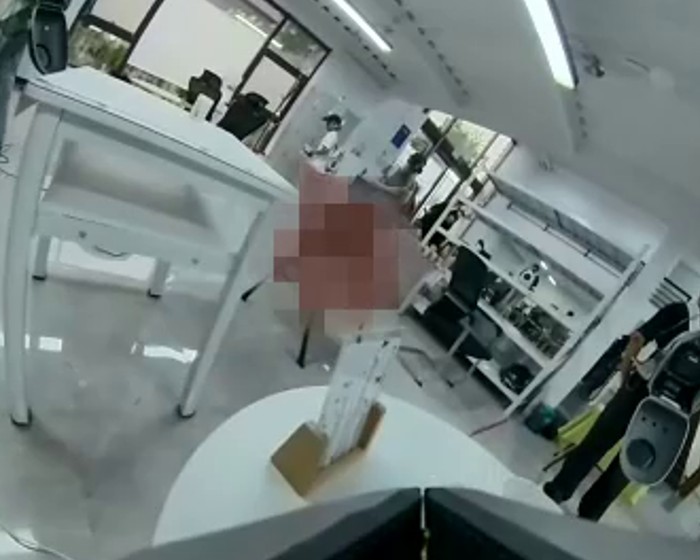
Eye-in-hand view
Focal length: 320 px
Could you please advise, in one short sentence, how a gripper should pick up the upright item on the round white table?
Grip it gently by both sides of its brown base and lift it straight up, keeping it level.
Tell me the distance between the camera and the card holder near 325,431. Use meters.
0.23 meters
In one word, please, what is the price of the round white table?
Unknown.
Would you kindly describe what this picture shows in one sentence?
A tilted view of a bright indoor workspace shows a round white table holding a pale upright item in a brown base, with a white desk, dark chairs, shelves and people in the background, and a pixelated patch near the middle.
